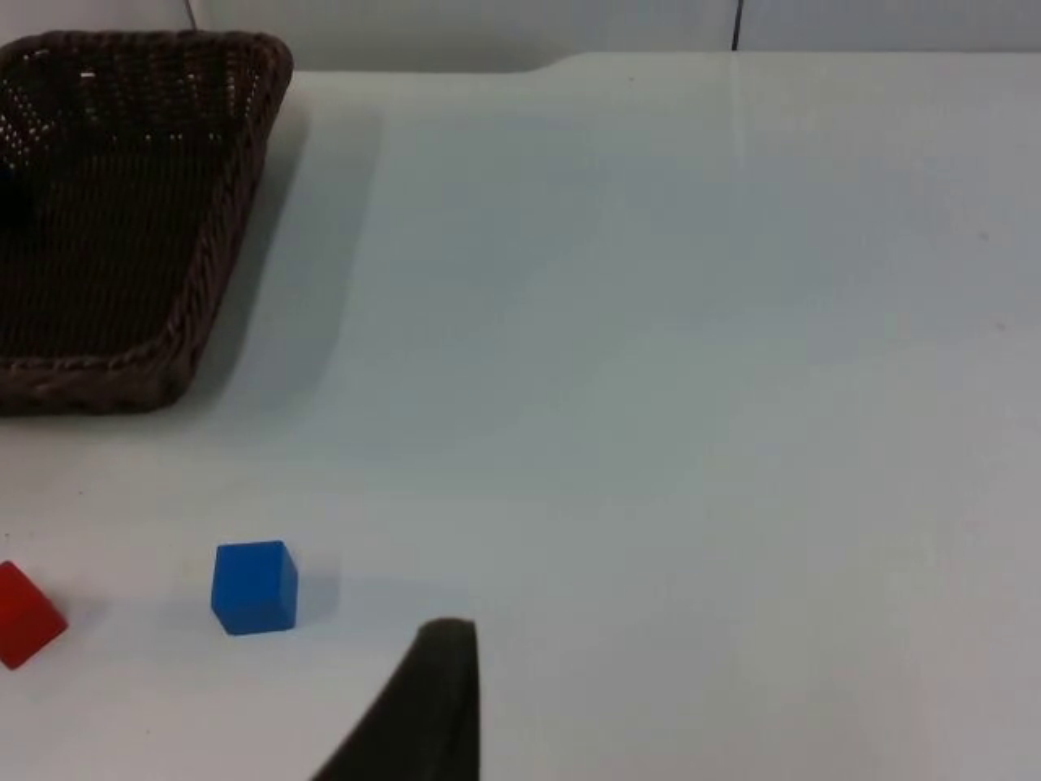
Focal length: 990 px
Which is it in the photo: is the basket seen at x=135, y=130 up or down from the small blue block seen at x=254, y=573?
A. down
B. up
B

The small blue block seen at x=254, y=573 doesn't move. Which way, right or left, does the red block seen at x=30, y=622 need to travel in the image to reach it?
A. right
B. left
A

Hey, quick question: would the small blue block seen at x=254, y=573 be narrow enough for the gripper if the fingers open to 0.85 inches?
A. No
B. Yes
A

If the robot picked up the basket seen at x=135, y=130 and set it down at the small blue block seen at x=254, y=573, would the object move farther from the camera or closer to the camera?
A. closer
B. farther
A

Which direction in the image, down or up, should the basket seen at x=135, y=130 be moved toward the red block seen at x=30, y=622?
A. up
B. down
B

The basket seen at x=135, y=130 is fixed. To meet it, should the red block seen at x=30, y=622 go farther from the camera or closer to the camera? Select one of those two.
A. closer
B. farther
B

